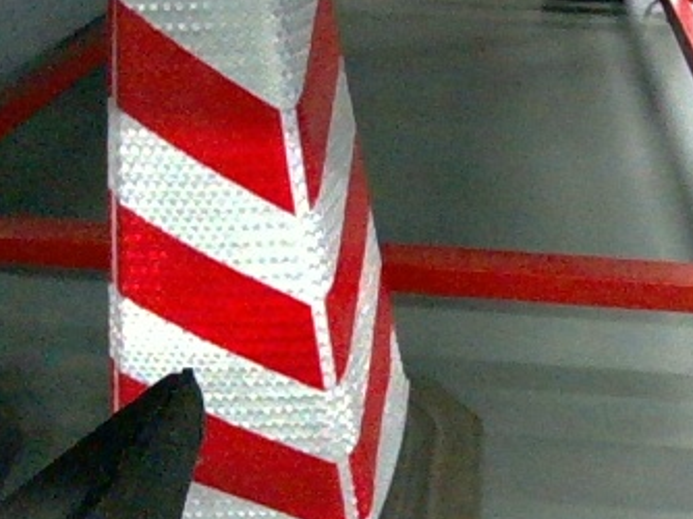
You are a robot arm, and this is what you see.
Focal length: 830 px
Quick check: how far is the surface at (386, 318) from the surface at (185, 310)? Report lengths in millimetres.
187 mm.
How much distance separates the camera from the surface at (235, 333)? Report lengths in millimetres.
561 mm.
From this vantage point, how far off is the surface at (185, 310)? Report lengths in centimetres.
55.9 cm.
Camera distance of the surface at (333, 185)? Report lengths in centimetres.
55.3 cm.
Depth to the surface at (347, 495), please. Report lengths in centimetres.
61.6 cm.
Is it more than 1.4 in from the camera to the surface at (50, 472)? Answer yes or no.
Yes.
